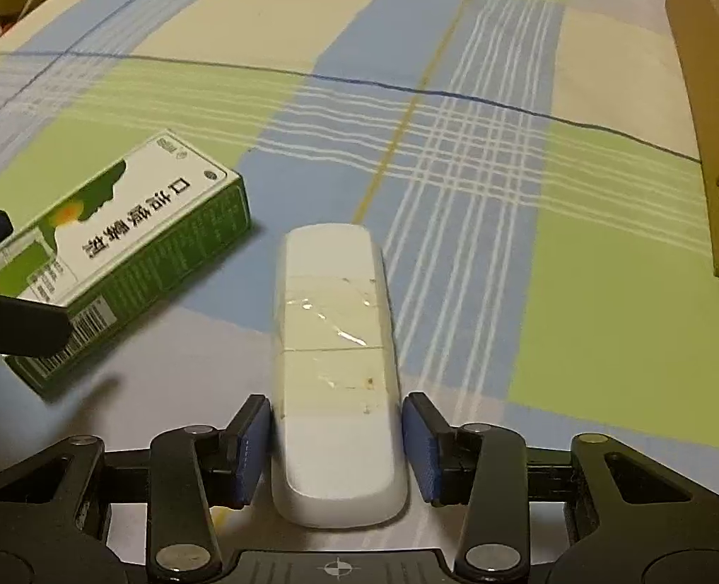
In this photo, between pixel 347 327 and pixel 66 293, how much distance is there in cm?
9.9

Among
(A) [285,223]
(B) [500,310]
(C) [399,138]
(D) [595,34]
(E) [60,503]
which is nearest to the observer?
(E) [60,503]

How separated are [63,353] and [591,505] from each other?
0.18 metres

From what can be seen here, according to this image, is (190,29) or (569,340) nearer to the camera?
(569,340)

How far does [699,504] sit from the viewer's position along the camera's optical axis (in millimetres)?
61

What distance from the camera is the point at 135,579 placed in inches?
2.07

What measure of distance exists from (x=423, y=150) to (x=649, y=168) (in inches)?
4.77

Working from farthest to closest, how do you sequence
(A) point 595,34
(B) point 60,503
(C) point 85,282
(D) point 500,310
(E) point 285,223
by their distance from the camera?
(A) point 595,34 → (E) point 285,223 → (D) point 500,310 → (C) point 85,282 → (B) point 60,503

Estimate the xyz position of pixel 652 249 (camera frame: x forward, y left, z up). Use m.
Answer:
(0.210, -0.130, 0.018)

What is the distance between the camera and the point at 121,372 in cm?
18.0

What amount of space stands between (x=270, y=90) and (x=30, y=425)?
217 millimetres

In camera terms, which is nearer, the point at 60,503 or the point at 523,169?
the point at 60,503

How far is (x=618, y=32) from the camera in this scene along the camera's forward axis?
0.33m

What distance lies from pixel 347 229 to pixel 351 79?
0.432 feet

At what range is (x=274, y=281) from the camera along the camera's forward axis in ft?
0.67

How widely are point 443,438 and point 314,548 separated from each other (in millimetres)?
58

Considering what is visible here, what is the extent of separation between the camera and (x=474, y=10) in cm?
34.3

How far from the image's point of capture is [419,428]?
0.12 m

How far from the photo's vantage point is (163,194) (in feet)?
0.63

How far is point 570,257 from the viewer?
0.21 m

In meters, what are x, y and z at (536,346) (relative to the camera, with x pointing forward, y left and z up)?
(0.184, -0.064, -0.020)

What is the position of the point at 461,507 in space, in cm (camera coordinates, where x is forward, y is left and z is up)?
(14.0, -2.9, -6.1)

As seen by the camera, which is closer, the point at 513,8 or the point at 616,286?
the point at 616,286
